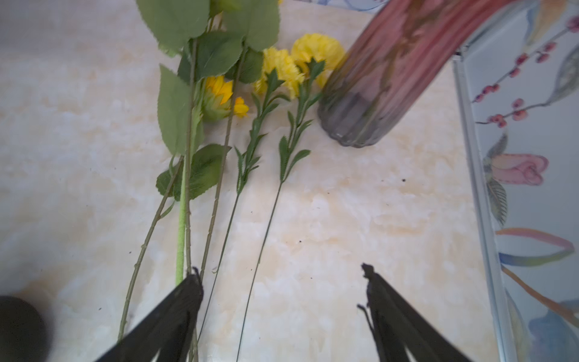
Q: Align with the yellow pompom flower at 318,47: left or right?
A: Pretty sure it's right.
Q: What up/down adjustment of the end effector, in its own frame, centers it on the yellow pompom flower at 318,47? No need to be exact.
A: You'd move 0.11 m up.
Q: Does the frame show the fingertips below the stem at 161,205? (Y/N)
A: Y.
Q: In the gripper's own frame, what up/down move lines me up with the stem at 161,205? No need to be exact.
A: It's 0.04 m down.
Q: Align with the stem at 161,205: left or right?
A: Pretty sure it's left.
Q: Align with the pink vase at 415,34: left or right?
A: Pretty sure it's right.
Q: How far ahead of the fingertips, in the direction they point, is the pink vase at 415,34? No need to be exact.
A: Close to 0.13 m.
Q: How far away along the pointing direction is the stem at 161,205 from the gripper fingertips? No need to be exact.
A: Approximately 0.12 m.
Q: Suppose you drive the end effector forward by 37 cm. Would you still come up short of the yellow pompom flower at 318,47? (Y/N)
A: N
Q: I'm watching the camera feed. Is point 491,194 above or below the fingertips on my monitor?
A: Point 491,194 appears above the fingertips in the image.
